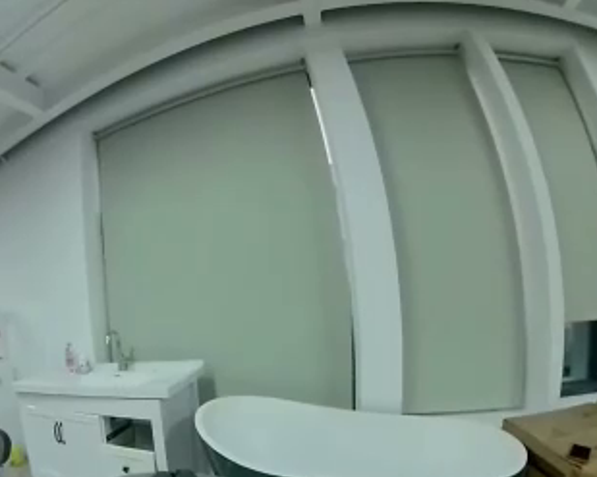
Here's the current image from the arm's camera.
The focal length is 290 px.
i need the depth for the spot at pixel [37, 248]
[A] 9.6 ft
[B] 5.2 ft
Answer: [B]
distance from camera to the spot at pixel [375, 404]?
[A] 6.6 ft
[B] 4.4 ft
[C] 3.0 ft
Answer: [B]
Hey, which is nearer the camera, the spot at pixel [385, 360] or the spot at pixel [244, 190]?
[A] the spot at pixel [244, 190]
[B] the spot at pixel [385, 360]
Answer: [B]
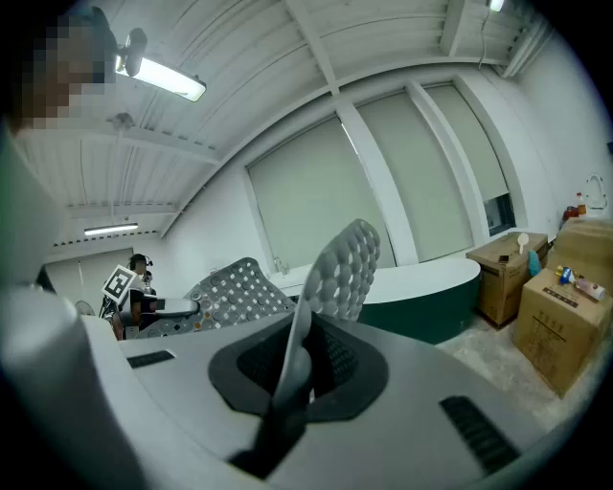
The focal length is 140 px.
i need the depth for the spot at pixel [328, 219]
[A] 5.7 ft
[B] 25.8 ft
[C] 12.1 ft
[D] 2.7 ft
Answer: [A]
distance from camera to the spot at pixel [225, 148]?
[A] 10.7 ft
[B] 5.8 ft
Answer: [B]
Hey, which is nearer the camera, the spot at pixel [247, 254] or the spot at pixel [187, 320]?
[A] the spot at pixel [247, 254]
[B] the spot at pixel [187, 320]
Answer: [B]
